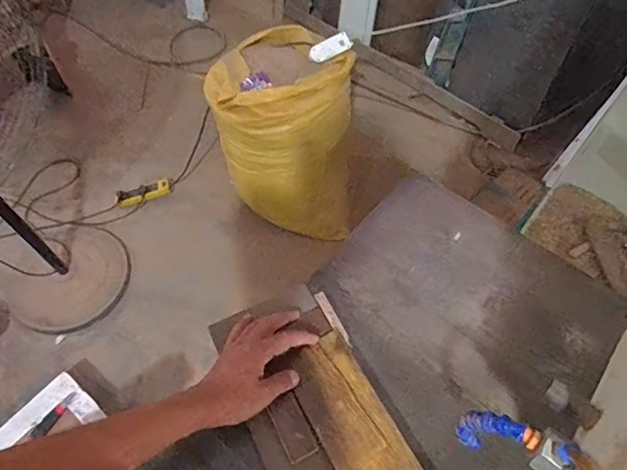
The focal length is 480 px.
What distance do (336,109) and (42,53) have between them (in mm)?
1323

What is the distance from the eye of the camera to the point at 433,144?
7.147 feet

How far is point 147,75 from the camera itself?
7.153 ft

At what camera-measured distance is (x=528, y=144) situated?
190.9 centimetres

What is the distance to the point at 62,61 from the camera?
202.5 centimetres

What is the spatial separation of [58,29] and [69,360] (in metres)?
1.434

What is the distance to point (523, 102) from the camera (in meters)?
1.932

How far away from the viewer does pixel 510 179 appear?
193.5 centimetres

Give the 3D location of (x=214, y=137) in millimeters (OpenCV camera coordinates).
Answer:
(-370, -366, 1787)

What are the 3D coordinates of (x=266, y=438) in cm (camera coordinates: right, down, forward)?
(-5.2, 22.6, 52.8)

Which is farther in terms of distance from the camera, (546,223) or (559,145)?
(559,145)

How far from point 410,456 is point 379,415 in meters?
0.051

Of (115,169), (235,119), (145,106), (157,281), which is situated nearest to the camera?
(235,119)

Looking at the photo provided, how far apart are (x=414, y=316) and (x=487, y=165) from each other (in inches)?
61.03

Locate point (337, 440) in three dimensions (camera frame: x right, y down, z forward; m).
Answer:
(0.026, 0.225, 0.522)

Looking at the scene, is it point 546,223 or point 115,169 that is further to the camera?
point 115,169

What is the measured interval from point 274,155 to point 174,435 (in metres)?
1.025

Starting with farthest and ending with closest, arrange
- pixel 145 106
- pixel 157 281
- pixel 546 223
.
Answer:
pixel 145 106
pixel 157 281
pixel 546 223

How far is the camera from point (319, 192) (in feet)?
5.846

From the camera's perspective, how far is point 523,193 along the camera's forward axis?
6.187 feet

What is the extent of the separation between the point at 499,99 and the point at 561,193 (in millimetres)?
1016

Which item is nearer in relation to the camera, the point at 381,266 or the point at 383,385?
the point at 383,385

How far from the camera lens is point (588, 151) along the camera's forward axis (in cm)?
109.5
